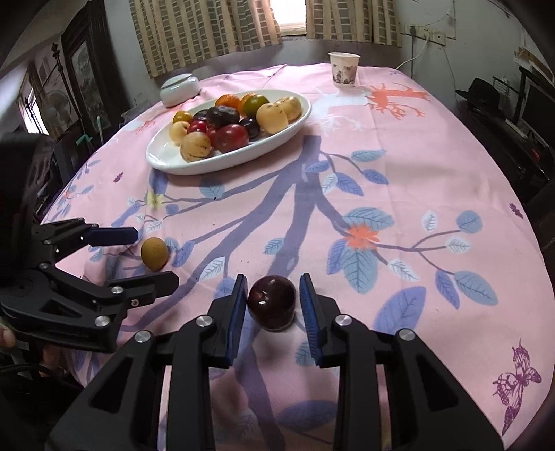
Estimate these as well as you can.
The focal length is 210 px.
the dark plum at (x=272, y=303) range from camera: 0.112 meters.
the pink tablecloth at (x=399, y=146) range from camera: 0.213 meters.
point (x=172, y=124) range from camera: 0.315 meters.
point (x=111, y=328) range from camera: 0.071 meters.
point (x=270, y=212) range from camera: 0.188 meters.
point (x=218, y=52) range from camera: 0.856 meters.
